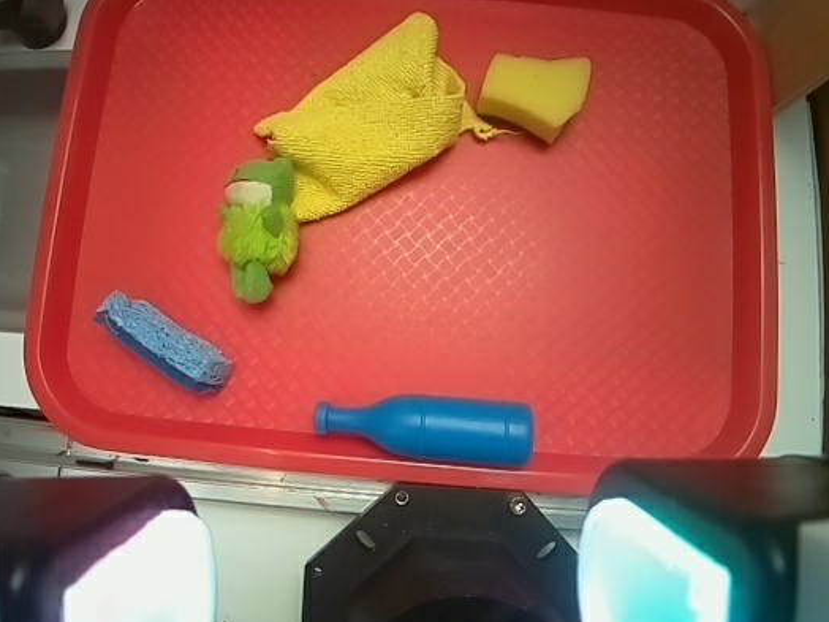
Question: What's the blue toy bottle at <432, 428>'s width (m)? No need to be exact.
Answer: 0.03m

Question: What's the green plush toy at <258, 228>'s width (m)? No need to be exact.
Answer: 0.04m

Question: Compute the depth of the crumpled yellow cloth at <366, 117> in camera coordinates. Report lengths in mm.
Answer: 287mm

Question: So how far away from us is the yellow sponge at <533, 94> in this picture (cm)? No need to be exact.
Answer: 28cm

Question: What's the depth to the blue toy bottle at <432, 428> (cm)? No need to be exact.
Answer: 26cm

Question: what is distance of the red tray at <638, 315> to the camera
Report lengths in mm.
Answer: 292mm

